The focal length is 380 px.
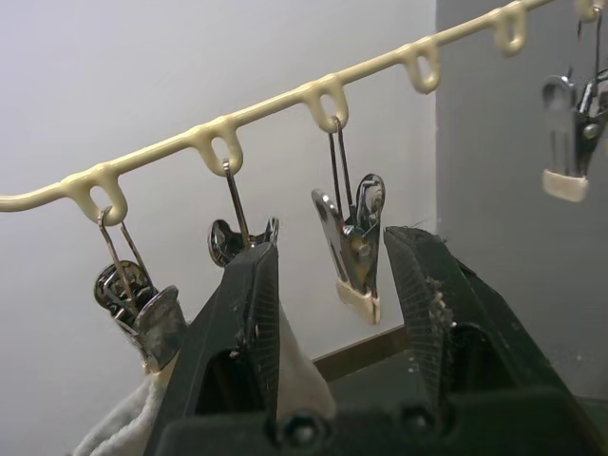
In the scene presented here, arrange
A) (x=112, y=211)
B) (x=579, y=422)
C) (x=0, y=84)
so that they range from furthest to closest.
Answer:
1. (x=0, y=84)
2. (x=112, y=211)
3. (x=579, y=422)

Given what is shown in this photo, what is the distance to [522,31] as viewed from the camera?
7.33 inches

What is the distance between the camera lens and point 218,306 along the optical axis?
0.246 feet

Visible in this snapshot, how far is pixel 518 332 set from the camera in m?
0.065

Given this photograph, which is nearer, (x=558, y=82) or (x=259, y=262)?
(x=259, y=262)

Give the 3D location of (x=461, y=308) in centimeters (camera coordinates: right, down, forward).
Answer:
(2.9, 1.5, 6.9)

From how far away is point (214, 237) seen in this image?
0.176 meters

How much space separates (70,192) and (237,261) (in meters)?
0.107

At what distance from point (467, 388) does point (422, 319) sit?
0.048 feet

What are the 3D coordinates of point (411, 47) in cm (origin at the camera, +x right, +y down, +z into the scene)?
(4.8, -8.1, 17.0)

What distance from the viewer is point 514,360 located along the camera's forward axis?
62 millimetres

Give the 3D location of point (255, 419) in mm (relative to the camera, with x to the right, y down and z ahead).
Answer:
(-8, 30, 57)

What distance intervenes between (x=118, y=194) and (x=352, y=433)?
0.152 m

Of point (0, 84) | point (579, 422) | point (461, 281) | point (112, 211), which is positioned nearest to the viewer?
point (579, 422)

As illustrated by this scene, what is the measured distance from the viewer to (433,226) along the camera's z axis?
1.048 m

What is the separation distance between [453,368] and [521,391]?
1.5 cm

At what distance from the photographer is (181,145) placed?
0.548ft

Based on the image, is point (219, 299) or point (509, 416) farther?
point (219, 299)

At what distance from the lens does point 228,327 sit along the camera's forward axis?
70 millimetres

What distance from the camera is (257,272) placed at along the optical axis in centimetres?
8.5

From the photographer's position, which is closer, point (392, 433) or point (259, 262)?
point (392, 433)

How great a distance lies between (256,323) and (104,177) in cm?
12.0
